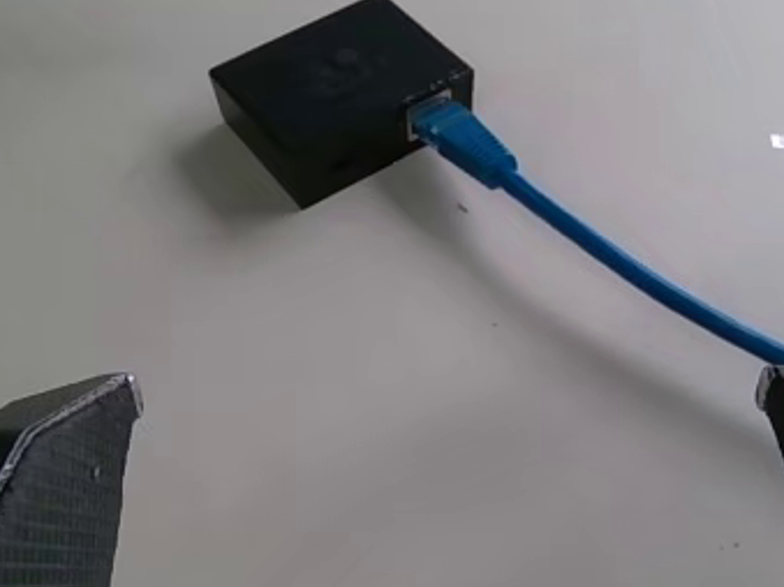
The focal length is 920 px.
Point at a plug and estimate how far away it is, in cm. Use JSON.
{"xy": [324, 98], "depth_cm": 22.2}
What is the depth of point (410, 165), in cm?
22.2
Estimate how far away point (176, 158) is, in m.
0.231
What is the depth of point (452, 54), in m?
0.226
